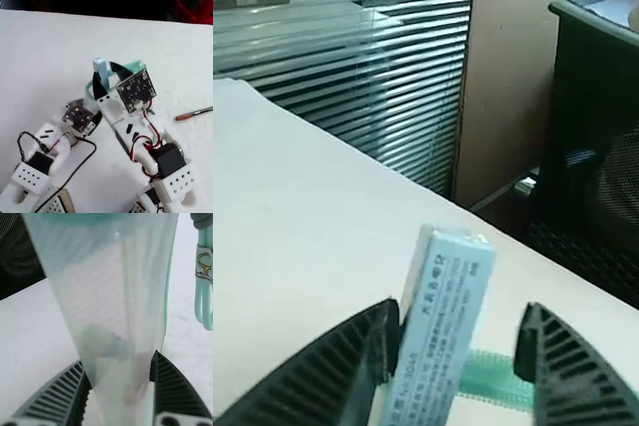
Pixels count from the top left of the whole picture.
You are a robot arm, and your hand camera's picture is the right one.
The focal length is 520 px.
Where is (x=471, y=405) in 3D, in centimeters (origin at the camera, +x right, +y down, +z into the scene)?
(3.3, 13.9, 36.9)

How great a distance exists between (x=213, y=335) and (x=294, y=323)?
2.38 inches

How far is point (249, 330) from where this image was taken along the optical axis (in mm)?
402

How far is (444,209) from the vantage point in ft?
1.88

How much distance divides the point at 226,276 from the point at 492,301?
22.9cm

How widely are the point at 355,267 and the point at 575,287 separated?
20.6cm

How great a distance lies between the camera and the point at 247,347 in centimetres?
38.9

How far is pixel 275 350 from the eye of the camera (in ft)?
1.28

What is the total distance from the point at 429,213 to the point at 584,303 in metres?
0.19

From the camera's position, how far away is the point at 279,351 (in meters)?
0.39

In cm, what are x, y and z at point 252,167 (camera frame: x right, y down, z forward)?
(-19.4, -5.1, 58.6)

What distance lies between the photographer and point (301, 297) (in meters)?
0.44

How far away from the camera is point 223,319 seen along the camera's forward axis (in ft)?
1.33

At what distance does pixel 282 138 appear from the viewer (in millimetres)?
647
